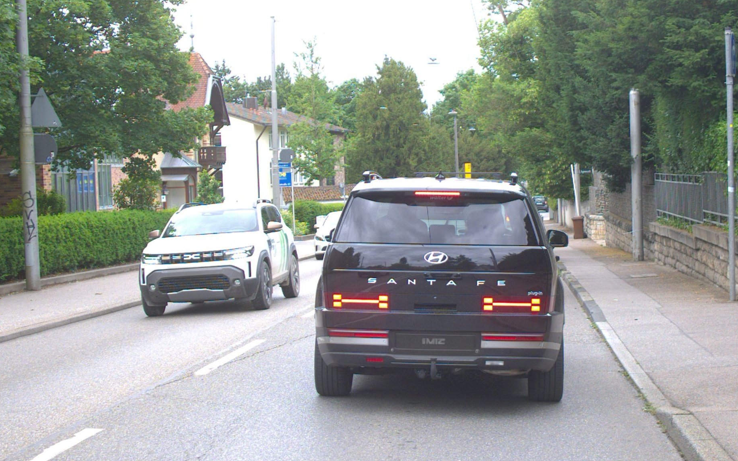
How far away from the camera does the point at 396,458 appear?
8511 millimetres

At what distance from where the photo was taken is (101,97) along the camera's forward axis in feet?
116

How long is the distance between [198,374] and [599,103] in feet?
72.4

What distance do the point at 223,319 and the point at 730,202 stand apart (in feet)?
26.6

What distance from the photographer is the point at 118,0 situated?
41.2 meters

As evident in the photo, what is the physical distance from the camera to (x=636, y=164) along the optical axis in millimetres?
30760

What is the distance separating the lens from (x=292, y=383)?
38.4 ft

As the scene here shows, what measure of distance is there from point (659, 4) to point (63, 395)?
12.4 m

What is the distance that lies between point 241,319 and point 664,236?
46.5 feet

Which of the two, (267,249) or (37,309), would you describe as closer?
(267,249)

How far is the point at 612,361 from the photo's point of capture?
13676 millimetres

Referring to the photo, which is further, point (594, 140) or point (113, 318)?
point (594, 140)

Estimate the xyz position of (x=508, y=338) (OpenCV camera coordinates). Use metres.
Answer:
(0.96, 0.74, 9.48)

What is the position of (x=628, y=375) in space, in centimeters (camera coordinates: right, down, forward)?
(237, 132, 1256)

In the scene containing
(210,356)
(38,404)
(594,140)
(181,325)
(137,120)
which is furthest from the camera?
(137,120)

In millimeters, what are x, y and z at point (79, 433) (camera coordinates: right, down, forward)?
(-1898, 1320, 8990)

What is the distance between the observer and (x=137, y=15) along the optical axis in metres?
38.5

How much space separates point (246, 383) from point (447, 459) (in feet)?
12.2

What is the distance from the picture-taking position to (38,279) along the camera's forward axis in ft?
91.6

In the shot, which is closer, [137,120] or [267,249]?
[267,249]

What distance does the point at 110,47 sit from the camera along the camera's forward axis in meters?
35.3

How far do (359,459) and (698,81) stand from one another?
13314 mm

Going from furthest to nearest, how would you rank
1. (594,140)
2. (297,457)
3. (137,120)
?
1. (137,120)
2. (594,140)
3. (297,457)
